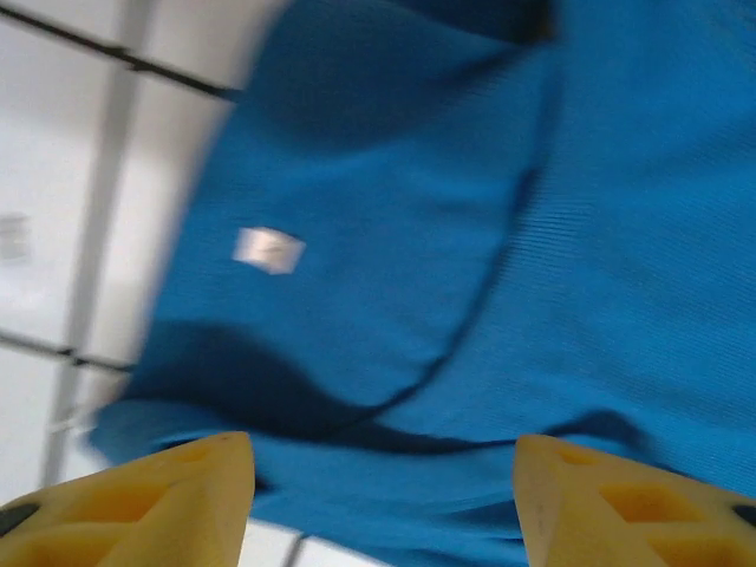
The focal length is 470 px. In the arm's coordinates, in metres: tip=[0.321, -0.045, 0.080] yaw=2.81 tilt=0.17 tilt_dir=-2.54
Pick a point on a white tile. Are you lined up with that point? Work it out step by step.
White tile: pixel (53, 85)
Where the gripper would land: (360, 320)
Offset right in the image ≈ -0.086 m
Offset up in the image ≈ 0.075 m
Image right, in the arm's axes = (cos(yaw), sin(yaw)) = (cos(2.81), sin(2.81)) = (-0.946, 0.326)
Image up, in the arm's axes = (-sin(yaw), cos(yaw)) = (-0.326, -0.946)
Move = offset right * image right + offset up * image up = -0.086 * (-0.946, 0.326) + 0.075 * (-0.326, -0.946) = (0.057, -0.099) m
Goal = tip + move = (0.321, -0.045) + (0.057, -0.099) = (0.378, -0.144) m
Length of the move = sqrt(0.057^2 + (-0.099)^2) = 0.114 m
Lined up (within 0.02 m)? 0.114 >= 0.02, so no
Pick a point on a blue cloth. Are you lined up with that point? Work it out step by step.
Blue cloth: pixel (521, 209)
Where the gripper would land: (360, 320)
Offset right in the image ≈ 0.052 m
Offset up in the image ≈ 0.038 m
Image right, in the arm's axes = (cos(yaw), sin(yaw)) = (cos(2.81), sin(2.81)) = (-0.946, 0.326)
Image up, in the arm's axes = (-sin(yaw), cos(yaw)) = (-0.326, -0.946)
Move = offset right * image right + offset up * image up = 0.052 * (-0.946, 0.326) + 0.038 * (-0.326, -0.946) = (-0.062, -0.019) m
Goal = tip + move = (0.321, -0.045) + (-0.062, -0.019) = (0.259, -0.064) m
Length of the move = sqrt((-0.062)^2 + (-0.019)^2) = 0.065 m
Lined up (within 0.02 m)? 0.065 >= 0.02, so no
